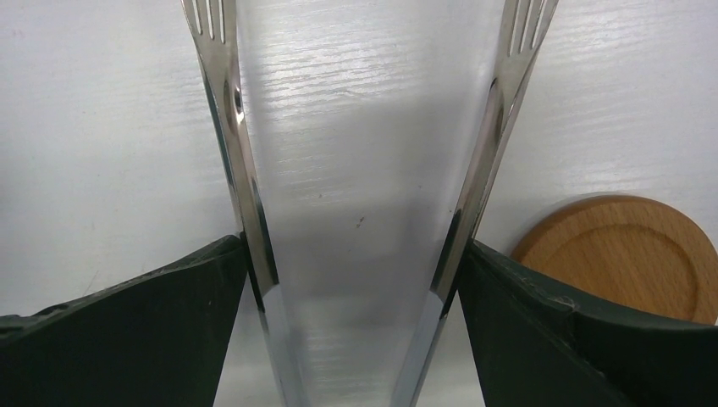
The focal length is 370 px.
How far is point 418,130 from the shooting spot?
141mm

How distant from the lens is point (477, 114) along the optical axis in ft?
0.46

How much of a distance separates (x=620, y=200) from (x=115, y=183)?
7.87 inches

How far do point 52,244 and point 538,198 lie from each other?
0.20m

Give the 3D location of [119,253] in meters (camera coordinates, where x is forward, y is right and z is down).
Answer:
(0.151, -0.099, 0.022)

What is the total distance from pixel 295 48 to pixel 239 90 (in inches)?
1.03

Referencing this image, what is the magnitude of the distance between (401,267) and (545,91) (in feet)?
0.29

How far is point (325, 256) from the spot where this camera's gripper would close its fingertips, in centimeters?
1.1

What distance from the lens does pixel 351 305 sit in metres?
0.16

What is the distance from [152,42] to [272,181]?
6.7 cm

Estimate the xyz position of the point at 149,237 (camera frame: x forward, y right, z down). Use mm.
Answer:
(150, -85, 15)

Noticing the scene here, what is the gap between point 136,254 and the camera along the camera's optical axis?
0.15 meters

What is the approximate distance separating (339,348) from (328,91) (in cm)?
10.9

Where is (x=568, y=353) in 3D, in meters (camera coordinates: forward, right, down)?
(0.070, 0.041, 0.029)

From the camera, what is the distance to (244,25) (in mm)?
133

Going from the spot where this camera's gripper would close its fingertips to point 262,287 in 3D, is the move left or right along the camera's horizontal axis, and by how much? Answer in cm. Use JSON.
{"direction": "left", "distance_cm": 3.7}

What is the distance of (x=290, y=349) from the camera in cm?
16.0

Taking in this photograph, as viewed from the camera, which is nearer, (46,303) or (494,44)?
(494,44)

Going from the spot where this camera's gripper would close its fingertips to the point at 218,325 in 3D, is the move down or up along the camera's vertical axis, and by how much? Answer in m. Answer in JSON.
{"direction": "down", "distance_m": 0.022}

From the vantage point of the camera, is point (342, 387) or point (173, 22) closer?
point (173, 22)

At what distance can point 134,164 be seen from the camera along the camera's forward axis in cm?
14.3

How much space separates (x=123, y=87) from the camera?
0.450 feet

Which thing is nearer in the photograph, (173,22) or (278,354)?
(173,22)

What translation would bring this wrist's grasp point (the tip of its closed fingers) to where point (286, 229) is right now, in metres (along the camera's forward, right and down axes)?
(0.000, -0.026, -0.007)

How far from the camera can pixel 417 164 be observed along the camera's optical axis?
14.3 centimetres
